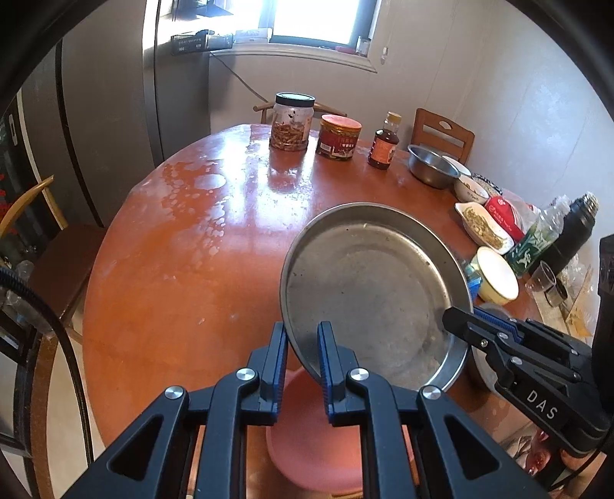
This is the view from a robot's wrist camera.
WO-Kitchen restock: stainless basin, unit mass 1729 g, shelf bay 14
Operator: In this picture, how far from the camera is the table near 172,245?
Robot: It's 29.2 centimeters away.
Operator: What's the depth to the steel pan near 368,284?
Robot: It's roughly 15.5 centimeters from the lens.
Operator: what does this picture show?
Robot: A robot setup with black grippers is working over a reddish-brown table that has dishes, jars and bottles on it.
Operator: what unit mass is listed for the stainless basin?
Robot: The stainless basin is listed at 1729 g.
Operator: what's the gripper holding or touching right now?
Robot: A round metal pan or basin
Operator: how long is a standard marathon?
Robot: A standard marathon is about 42.2 km long.
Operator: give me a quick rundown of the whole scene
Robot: It's an indoor room with a large glossy reddish-brown table, lit by a window at the back. Jars and a bottle stand at the far end, and bowls, plates of food and more bottles crowd the right side. Black gripper arms reach in from the bottom and right, with a round metal pan and a pink basin in front of them.
